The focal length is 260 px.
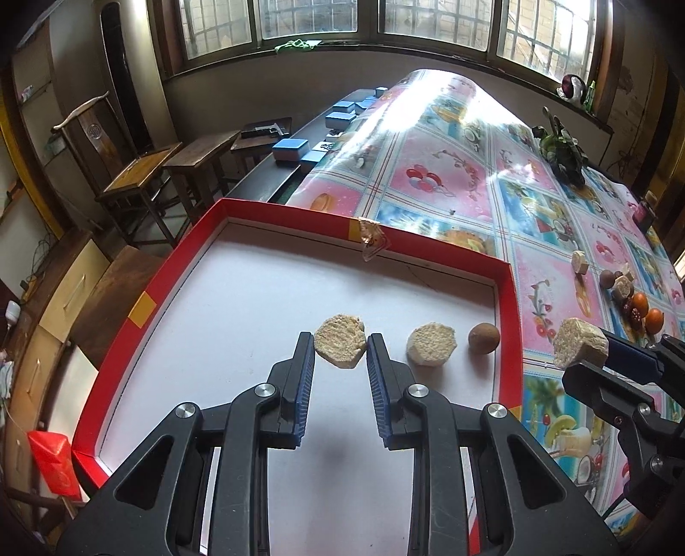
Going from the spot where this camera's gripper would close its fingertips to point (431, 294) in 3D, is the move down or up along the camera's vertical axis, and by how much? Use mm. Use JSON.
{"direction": "up", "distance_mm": 23}

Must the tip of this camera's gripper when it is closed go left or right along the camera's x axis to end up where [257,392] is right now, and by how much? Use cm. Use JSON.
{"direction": "left", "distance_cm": 2.6}

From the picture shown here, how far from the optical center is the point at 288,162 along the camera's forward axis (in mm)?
316

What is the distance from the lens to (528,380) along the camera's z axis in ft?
0.502

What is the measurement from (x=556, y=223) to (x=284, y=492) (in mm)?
405

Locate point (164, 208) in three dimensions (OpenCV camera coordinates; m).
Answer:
(-1.180, -0.478, 1.447)

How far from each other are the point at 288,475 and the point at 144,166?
1.474 m

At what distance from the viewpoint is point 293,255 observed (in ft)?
0.703

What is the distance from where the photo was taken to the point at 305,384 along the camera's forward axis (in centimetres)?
8.7

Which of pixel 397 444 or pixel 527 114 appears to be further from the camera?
pixel 527 114

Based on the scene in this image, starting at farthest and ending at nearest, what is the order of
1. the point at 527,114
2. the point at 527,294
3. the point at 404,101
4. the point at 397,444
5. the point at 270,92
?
the point at 270,92 > the point at 527,114 > the point at 404,101 > the point at 527,294 > the point at 397,444

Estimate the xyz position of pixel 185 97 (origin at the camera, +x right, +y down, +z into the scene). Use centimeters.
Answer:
(-100.8, -119.4, 119.8)

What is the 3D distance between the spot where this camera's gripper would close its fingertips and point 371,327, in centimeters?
5.1

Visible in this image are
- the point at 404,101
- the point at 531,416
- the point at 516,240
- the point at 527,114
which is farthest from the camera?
the point at 527,114

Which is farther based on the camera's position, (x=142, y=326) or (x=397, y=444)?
(x=142, y=326)

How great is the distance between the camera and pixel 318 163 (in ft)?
0.937

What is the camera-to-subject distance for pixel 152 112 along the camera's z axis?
1.056 meters

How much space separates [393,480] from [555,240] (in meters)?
0.311

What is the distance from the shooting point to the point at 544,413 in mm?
134

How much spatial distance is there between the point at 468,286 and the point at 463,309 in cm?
2.4

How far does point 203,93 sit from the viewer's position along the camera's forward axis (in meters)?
1.178

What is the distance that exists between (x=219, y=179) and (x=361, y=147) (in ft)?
4.461

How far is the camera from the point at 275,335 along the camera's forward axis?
171 millimetres

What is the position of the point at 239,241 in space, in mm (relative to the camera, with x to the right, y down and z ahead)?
(-90, -34, 224)

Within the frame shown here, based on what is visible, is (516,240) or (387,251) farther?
(516,240)

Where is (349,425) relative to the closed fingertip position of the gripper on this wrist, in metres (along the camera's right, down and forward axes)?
(0.006, 0.049, 0.005)

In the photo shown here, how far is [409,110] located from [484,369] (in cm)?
36.1
